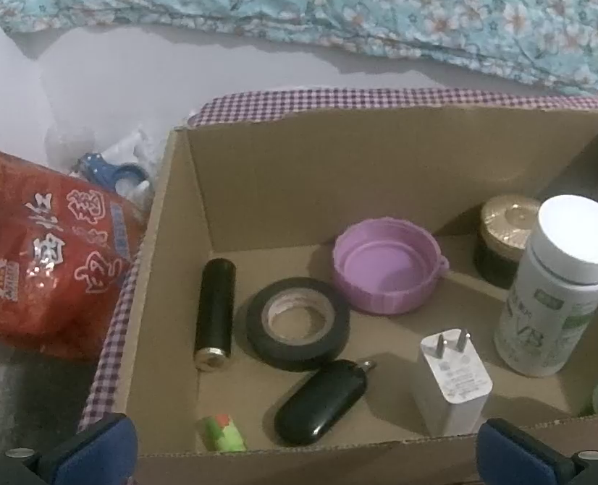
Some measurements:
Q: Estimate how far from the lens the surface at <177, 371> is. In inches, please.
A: ~10.6 in.
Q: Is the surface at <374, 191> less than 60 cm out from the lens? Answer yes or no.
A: Yes.
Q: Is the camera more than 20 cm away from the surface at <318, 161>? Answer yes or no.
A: Yes.
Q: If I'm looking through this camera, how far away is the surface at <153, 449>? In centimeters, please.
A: ~20.8 cm.
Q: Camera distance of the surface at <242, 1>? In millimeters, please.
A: ~882 mm.
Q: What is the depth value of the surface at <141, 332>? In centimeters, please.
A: ~21.6 cm.
